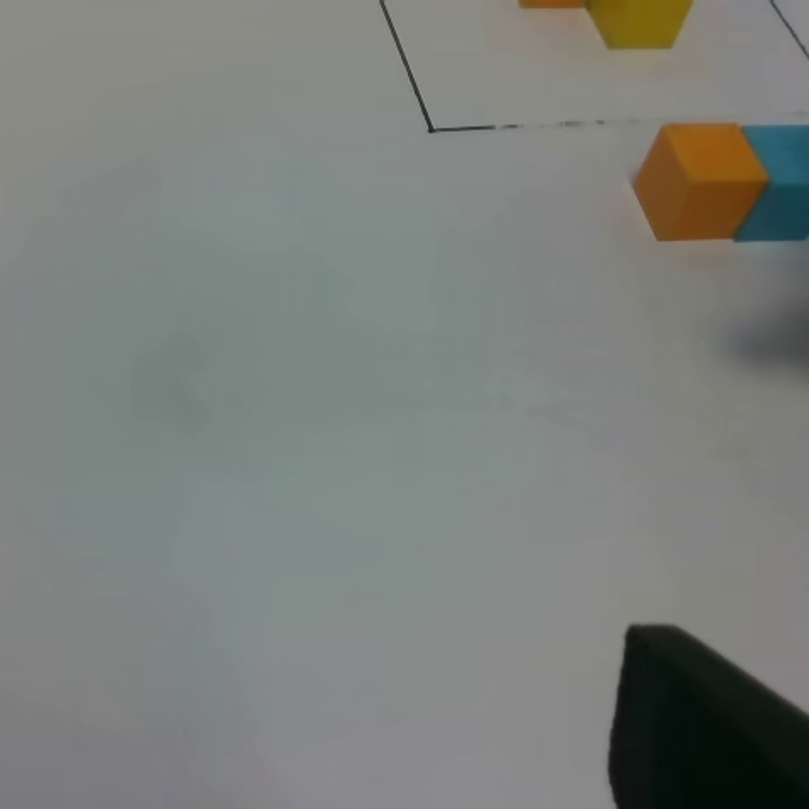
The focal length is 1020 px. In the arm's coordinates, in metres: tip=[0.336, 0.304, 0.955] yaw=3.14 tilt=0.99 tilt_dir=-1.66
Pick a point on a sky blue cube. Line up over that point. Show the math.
Sky blue cube: at (777, 184)
Spot straight below the gripper: below the image
Error right in the image ≈ 0.252 m
Error up in the image ≈ 0.297 m
Image right, in the arm's axes = (cos(yaw), sin(yaw)) = (cos(3.14), sin(3.14)) = (-1.000, 0.002)
Image up, in the arm's axes = (-sin(yaw), cos(yaw)) = (-0.002, -1.000)
Move = error right * image right + error up * image up = 0.252 * (-1.000, 0.002) + 0.297 * (-0.002, -1.000) = (-0.253, -0.296) m
New position = tip + move = (0.336, 0.304) + (-0.253, -0.296) = (0.083, 0.008) m
Distance to move = sqrt((-0.253)^2 + (-0.296)^2) = 0.389 m
Lined up before moving (within 0.02 m)? 0.389 >= 0.02, so no
